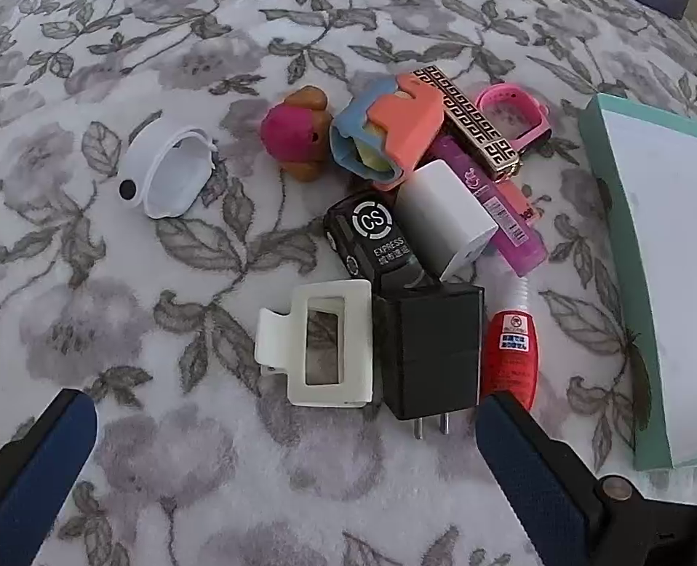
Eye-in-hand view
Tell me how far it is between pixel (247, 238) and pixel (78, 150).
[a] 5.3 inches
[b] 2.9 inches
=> a
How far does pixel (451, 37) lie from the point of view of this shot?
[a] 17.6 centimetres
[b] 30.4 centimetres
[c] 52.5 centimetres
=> b
